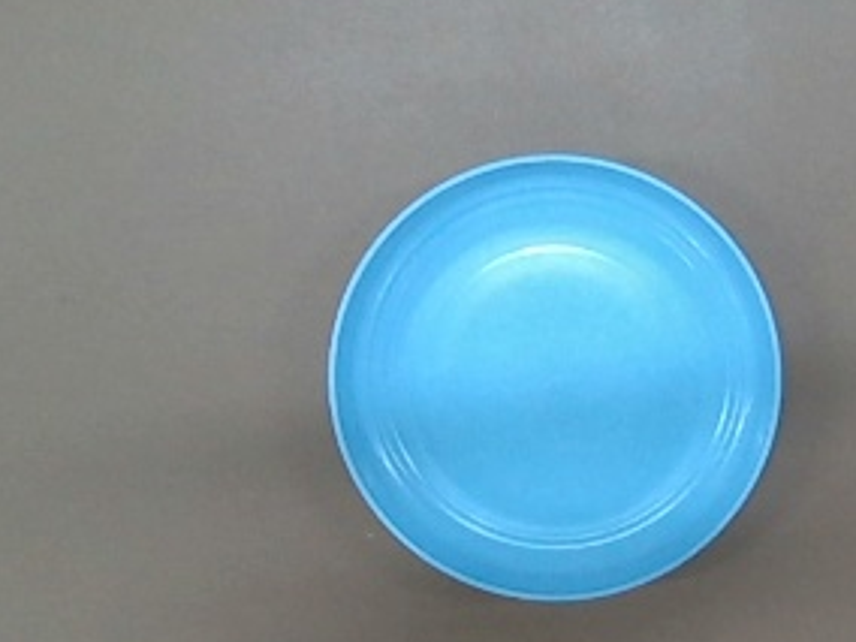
the blue plate measured width (centimeters) = 19.5
camera-to-blue plate distance (centimeters) = 52.1
